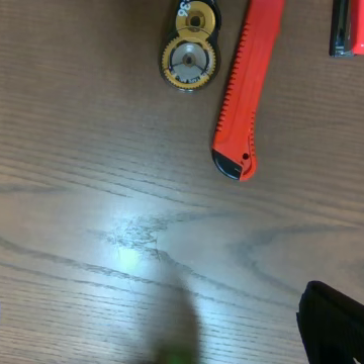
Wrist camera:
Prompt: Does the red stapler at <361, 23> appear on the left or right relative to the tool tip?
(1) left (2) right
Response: (2) right

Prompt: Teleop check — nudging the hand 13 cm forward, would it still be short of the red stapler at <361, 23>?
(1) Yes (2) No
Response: (1) Yes

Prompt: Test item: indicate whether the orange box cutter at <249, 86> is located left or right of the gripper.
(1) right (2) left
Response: (1) right

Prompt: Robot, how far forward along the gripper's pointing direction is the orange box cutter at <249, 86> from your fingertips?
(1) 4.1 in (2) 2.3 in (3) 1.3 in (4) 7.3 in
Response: (4) 7.3 in

